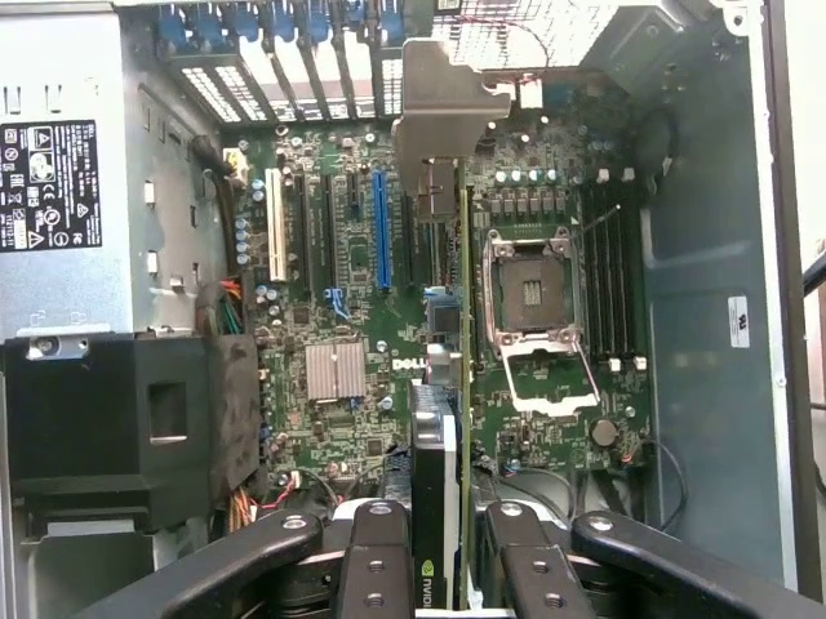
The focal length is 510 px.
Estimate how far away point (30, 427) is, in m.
0.25
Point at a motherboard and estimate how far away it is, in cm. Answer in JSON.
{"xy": [354, 286], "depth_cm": 40.0}
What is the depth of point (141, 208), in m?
0.27
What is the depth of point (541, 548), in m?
0.09
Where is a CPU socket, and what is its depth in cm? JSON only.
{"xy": [529, 276], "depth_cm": 40.2}
